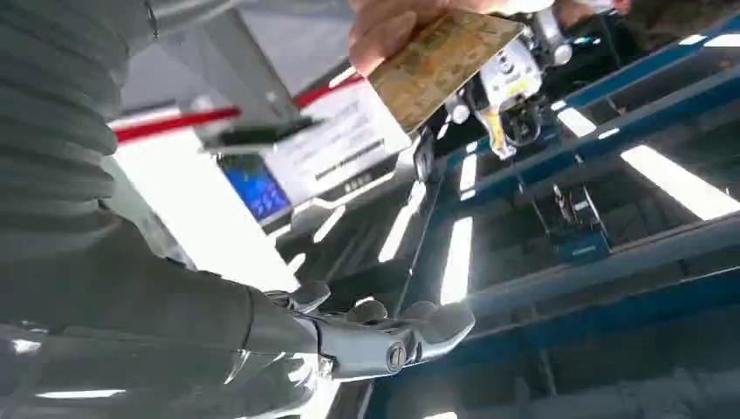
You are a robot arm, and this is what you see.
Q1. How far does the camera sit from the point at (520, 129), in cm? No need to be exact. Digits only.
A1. 214

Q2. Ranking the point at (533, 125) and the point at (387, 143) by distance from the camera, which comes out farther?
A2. point at (387, 143)

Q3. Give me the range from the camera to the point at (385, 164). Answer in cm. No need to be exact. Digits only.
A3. 791

